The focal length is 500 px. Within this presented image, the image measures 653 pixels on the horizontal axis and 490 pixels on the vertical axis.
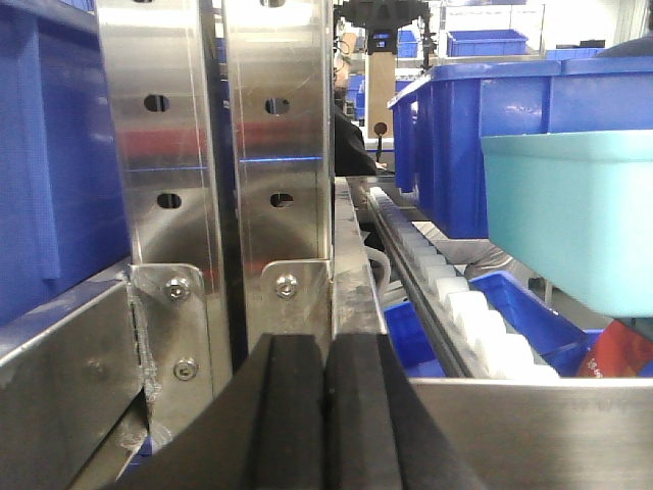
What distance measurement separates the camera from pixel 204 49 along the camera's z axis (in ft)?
0.805

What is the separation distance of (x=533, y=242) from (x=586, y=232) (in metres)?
0.091

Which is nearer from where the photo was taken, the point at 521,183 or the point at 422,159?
the point at 521,183

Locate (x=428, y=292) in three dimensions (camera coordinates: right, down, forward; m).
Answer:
(0.081, 0.049, 0.360)

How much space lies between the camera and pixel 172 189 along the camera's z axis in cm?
25.2

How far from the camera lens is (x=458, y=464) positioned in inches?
2.82

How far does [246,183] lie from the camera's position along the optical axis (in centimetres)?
26.5

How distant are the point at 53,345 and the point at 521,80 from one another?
0.435 meters

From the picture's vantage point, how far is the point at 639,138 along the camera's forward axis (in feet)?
0.783

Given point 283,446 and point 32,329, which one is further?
point 32,329

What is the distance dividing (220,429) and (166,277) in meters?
0.207

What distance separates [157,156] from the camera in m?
0.253

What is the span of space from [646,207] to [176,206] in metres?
0.235

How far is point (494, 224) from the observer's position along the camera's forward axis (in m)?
0.500

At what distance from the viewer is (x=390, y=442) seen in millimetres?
76

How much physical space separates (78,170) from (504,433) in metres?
0.269

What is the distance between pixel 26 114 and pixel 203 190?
100 mm

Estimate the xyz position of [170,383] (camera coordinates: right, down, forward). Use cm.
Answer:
(-8.3, 9.3, 29.6)

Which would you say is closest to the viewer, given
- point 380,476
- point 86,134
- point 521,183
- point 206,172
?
point 380,476

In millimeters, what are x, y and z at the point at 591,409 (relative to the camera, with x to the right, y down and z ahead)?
(109, 73, 200)

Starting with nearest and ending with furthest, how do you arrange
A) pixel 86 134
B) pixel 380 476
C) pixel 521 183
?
1. pixel 380 476
2. pixel 86 134
3. pixel 521 183

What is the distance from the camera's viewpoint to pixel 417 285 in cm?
44.1

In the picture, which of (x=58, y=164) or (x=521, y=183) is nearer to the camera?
(x=58, y=164)
